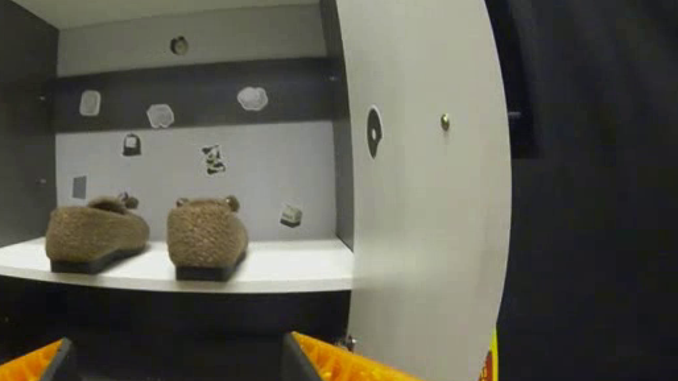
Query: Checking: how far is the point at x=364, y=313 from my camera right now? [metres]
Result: 0.368 m.
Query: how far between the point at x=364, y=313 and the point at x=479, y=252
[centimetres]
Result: 21.9 cm.
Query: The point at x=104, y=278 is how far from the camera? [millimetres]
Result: 380 mm.
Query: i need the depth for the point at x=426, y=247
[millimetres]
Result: 232 mm.
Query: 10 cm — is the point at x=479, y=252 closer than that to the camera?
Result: No.
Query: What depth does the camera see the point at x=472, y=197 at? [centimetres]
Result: 17.7 cm.
